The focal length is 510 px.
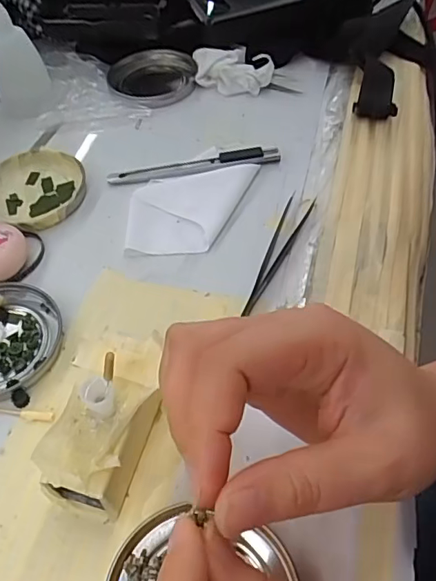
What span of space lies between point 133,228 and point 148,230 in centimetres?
1.1

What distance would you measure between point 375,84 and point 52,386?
316 mm

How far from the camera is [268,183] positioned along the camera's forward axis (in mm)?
367

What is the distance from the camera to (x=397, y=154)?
38.0 cm

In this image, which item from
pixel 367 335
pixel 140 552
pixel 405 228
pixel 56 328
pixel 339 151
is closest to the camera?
pixel 367 335

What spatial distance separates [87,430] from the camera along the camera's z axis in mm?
221

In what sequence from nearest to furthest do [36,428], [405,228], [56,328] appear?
[36,428] < [56,328] < [405,228]

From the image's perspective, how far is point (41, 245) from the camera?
0.344m

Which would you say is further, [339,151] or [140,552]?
[339,151]

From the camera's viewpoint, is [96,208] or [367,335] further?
[96,208]

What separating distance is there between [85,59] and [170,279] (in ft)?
0.884

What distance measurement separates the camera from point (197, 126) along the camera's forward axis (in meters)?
0.417

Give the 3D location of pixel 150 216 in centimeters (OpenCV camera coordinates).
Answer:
(-4.6, -5.1, 35.1)

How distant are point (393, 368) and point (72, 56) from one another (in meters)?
0.428

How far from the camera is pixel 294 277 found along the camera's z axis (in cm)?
31.5

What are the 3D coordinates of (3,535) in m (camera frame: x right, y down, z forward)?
(-0.100, 0.114, 0.225)

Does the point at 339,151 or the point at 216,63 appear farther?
the point at 216,63

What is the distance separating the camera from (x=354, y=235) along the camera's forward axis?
0.328 m

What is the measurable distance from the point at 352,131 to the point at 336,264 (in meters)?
0.134

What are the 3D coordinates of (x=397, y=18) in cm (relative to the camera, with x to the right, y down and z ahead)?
(15.5, -23.4, 46.2)

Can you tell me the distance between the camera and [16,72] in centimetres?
42.1

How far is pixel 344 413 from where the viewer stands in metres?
0.172

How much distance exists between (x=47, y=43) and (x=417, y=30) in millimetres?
341
